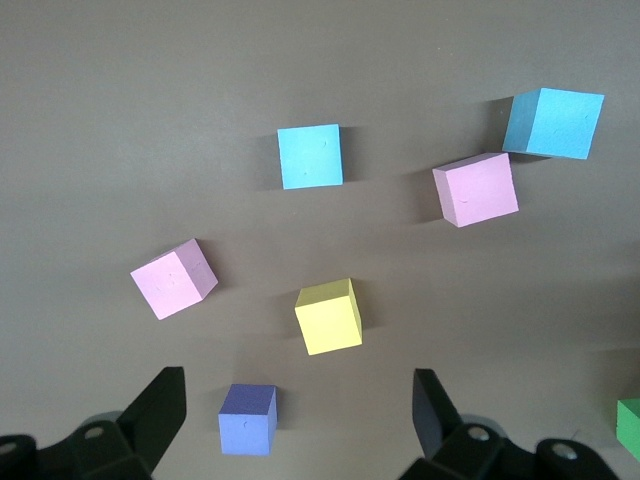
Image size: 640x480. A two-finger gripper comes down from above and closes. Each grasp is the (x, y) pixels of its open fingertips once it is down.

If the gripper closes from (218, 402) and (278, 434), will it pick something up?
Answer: Yes

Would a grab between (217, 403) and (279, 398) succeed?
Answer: Yes

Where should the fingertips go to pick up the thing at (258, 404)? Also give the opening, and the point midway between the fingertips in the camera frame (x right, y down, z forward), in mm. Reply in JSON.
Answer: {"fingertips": [[216, 413], [284, 422]], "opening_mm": 90, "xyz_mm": [-94, 224, 499]}

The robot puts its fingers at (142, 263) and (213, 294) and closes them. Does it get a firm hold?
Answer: Yes

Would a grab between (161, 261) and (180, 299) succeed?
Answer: No

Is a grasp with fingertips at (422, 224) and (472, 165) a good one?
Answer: No

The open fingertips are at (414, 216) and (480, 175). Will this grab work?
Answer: No

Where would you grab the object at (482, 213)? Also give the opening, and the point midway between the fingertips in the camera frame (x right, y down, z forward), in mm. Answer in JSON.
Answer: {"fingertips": [[465, 151], [481, 222]], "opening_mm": 79, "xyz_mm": [161, -61, 415]}

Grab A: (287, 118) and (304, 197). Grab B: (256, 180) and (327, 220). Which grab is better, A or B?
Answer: A

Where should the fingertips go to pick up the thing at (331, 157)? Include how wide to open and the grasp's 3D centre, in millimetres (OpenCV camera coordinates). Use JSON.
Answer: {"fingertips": [[275, 159], [350, 153]], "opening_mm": 82, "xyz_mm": [-11, -94, 416]}

